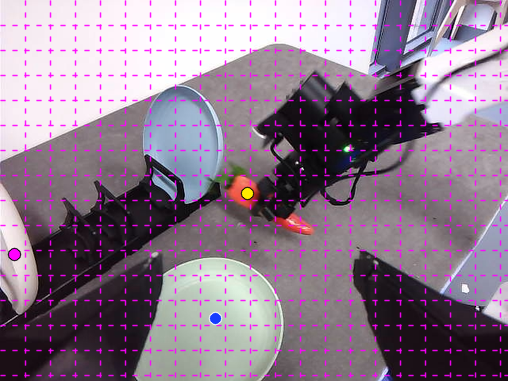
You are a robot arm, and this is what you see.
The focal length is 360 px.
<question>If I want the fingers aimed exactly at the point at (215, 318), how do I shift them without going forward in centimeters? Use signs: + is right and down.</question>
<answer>(-6.0, +26.4)</answer>
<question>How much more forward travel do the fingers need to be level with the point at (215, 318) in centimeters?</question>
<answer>28.5</answer>
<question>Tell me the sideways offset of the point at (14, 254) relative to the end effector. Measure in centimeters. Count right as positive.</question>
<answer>-26.7</answer>
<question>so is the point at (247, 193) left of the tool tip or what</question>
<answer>Yes</answer>
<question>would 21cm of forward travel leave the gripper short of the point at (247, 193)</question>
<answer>Yes</answer>
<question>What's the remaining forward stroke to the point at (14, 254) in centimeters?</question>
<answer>23.1</answer>
